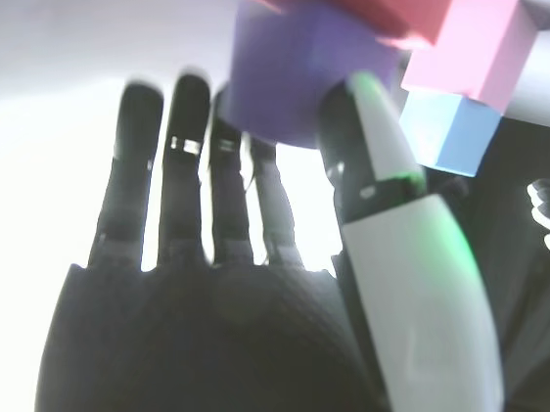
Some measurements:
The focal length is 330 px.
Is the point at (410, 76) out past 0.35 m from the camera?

no

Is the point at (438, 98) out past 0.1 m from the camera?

yes

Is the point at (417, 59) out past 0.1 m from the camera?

yes

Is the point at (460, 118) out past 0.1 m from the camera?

yes

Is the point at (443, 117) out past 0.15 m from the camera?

yes

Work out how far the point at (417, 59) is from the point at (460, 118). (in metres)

Around 0.062 m.

